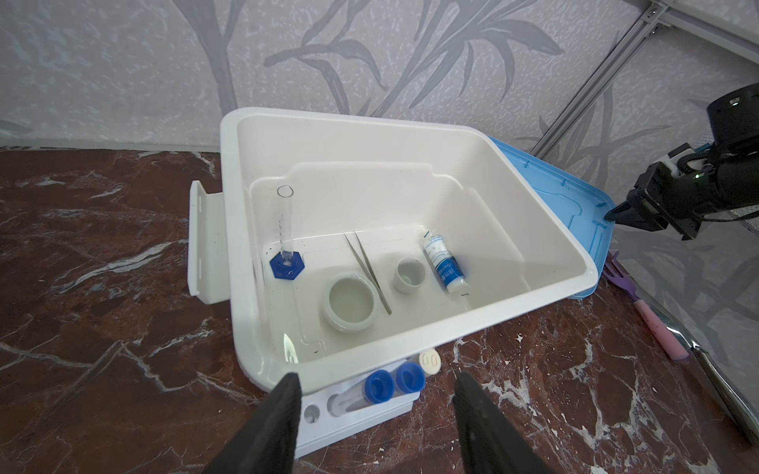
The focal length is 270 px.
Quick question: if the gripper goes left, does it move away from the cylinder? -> No
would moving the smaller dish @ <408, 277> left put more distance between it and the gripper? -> No
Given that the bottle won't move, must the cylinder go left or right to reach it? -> Right
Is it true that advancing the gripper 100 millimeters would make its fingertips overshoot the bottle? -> No
